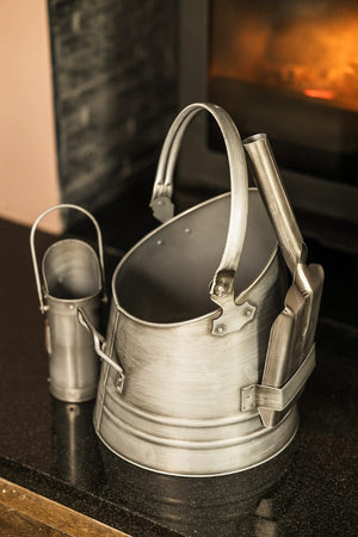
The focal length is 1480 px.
> Quick question, how long is the canister handle at (236, 196)?
About 0.27 meters
> Find the distance between the canister handle at (236, 196) and the camera.
About 1.75 meters
> What is the length of the bucket base at (198, 451) at its widest or tallest, whichever is longer?
About 0.23 meters
> Tell me how long the silver metal bucket at (204, 329) is, end to end.
About 0.46 meters
> I'm curious how wide the silver metal bucket at (204, 329) is.
About 0.30 meters
